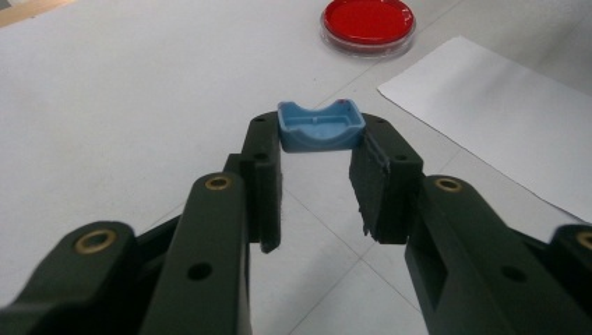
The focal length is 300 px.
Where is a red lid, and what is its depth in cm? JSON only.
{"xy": [370, 23], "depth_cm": 25.4}
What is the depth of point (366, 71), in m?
0.238
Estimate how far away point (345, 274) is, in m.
0.150
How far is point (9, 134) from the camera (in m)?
0.211
